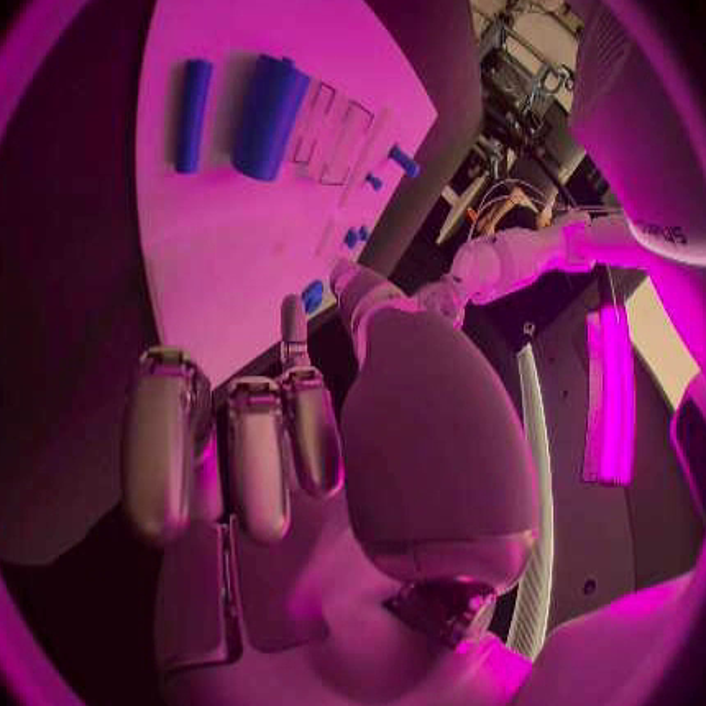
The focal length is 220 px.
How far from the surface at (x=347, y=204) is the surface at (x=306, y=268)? Roughly 94 mm
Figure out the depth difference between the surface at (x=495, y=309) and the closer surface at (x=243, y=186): Roughly 2103 mm
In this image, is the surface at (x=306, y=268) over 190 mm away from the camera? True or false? True
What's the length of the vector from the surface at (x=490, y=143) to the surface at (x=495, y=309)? Roughly 1624 mm
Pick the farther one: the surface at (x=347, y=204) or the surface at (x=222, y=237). The surface at (x=347, y=204)
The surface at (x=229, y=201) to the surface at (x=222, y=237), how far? Roughly 27 mm
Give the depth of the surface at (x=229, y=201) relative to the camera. Roughly 137 mm
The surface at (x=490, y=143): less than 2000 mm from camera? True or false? True
